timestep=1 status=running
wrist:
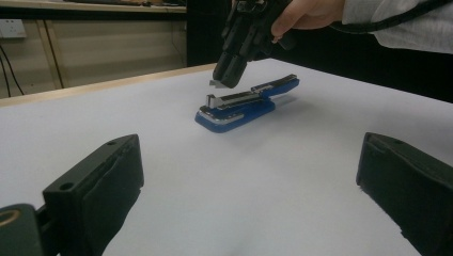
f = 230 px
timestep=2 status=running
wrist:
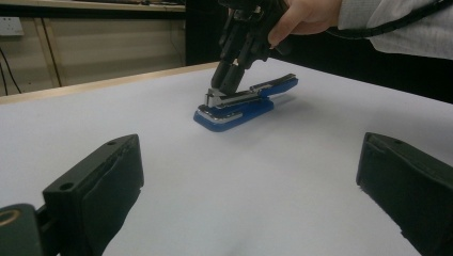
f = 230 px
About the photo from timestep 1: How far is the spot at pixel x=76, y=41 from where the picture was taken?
130.7 centimeters.
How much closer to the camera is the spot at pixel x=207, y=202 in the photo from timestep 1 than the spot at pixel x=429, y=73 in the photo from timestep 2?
46.1 centimeters.
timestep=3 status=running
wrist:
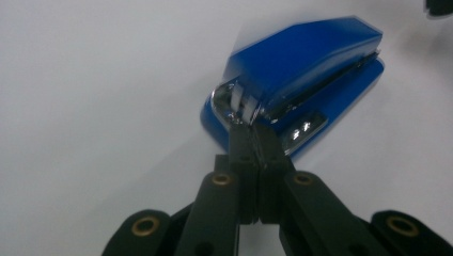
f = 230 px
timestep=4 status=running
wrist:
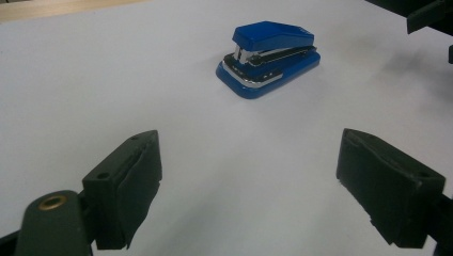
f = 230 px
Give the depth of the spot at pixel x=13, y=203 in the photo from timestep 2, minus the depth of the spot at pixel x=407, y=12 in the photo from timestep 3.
-6.0 centimeters.
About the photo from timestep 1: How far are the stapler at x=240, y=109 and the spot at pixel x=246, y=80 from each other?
19.0 centimeters.
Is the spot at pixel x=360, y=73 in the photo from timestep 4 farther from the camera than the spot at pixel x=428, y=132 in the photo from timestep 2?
No.
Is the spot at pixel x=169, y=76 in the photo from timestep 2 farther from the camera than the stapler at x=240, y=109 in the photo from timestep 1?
Yes.
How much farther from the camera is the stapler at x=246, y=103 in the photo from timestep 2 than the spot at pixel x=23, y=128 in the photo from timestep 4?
18.2 centimeters.
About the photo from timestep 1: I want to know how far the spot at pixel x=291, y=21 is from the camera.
29.2 centimeters.
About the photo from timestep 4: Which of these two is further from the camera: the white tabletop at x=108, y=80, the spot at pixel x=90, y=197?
The white tabletop at x=108, y=80.
